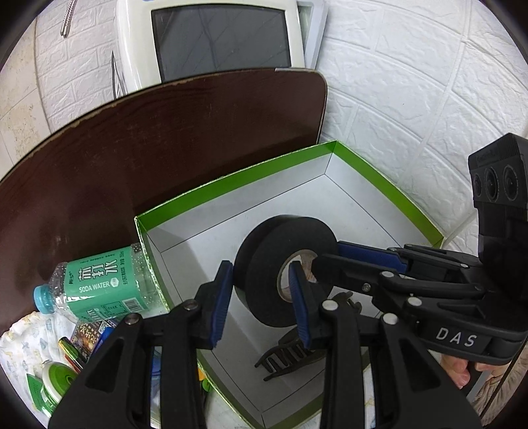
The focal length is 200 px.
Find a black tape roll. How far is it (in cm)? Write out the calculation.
Location: (279, 239)
Endpoints: (251, 312), (308, 217)
Span in pixels = √((308 − 251)² + (312 − 217)²) = 111 px
Actual span ≈ 6.5 cm
Depth = focal length × actual span ÷ span in pixels = 200 × 6.5 ÷ 111 = 11.7 cm
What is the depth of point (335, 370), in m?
0.04
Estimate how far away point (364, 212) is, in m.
0.27
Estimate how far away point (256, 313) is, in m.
0.11
